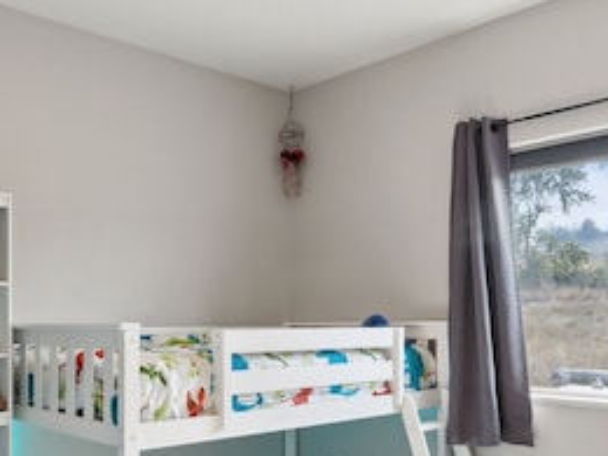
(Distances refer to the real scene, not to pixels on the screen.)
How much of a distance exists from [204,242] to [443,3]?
1509 millimetres

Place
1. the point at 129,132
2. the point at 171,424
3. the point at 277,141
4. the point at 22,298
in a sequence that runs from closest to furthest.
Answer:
the point at 171,424, the point at 22,298, the point at 129,132, the point at 277,141

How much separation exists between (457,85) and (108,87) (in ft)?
5.24

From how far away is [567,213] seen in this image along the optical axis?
131 inches

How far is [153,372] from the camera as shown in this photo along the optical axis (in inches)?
86.5

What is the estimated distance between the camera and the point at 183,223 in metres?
3.58

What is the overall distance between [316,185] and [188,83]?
0.92 metres

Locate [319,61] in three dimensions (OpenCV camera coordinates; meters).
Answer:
(0.04, -0.83, 3.84)

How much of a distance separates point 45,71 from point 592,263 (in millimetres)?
2435

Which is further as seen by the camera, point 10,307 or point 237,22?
point 237,22

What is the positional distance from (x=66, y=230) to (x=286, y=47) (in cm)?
141

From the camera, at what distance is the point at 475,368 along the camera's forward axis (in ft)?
10.4

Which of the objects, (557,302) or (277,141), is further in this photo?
(277,141)

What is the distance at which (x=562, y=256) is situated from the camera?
3309mm

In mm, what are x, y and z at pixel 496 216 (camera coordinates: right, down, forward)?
(773, -31, 3252)

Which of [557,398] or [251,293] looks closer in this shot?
[557,398]

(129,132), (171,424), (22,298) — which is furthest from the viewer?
(129,132)

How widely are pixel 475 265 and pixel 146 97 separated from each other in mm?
1693

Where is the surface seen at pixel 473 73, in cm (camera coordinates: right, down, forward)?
(71, -67, 351)

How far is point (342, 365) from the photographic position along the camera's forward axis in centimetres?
278

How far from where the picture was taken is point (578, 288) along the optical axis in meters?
3.24

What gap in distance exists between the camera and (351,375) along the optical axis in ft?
9.26

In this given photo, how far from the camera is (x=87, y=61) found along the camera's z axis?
3205 mm
